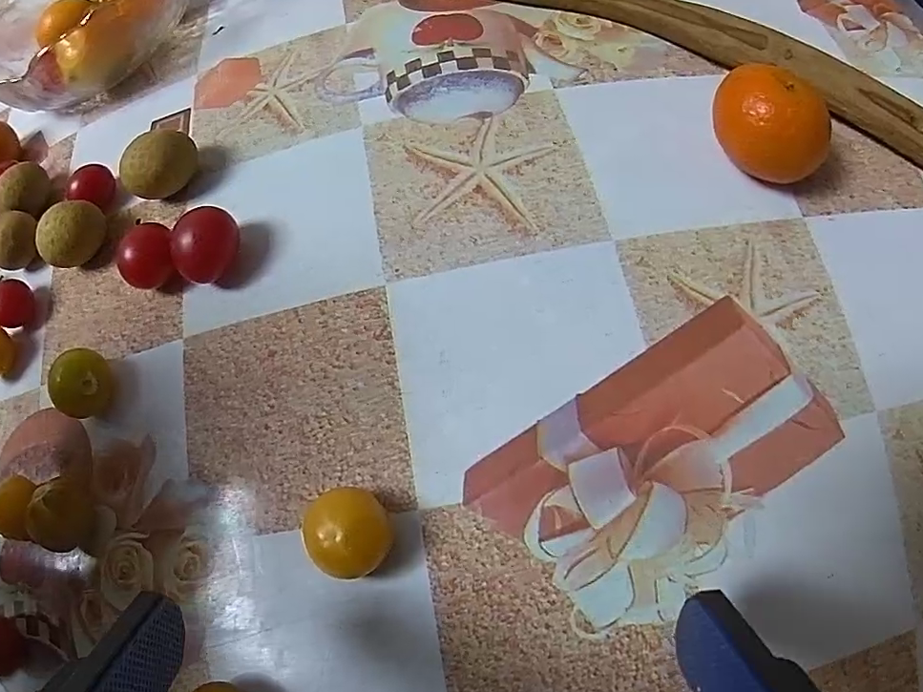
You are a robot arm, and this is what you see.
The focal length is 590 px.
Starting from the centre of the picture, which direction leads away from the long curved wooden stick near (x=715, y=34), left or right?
left
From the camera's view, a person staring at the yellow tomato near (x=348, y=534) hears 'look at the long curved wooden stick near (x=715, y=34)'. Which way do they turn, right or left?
right
